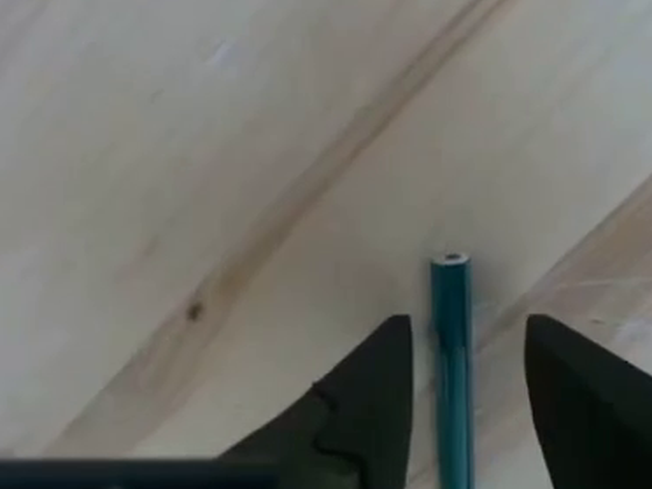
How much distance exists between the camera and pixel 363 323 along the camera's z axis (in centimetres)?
11.9

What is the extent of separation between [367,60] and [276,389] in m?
0.07

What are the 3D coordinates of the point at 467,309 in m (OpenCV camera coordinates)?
(0.029, 0.013, 0.114)

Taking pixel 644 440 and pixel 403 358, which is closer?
pixel 644 440

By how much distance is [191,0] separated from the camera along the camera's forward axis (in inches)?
3.91

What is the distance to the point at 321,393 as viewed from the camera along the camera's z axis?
0.241 feet

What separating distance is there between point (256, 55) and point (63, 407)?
0.08 m

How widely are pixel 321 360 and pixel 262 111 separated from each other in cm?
5.2

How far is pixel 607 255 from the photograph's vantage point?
113mm

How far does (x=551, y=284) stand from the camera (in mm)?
116

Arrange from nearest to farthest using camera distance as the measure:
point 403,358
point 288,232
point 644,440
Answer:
point 644,440, point 403,358, point 288,232

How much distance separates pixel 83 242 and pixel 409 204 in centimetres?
6.1

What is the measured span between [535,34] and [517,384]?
0.07 m

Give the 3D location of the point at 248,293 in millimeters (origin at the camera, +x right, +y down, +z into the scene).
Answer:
(-15, 10, 117)

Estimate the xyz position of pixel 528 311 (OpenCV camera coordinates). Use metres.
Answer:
(0.044, 0.014, 0.118)

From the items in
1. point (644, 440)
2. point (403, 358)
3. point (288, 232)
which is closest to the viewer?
point (644, 440)

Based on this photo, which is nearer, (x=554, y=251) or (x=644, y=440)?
(x=644, y=440)

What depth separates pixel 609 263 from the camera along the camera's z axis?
0.374 feet

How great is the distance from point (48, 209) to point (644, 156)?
114 mm

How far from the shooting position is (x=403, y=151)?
0.351ft

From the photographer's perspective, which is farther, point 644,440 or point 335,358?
point 335,358

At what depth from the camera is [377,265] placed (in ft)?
0.38

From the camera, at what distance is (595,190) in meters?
0.11
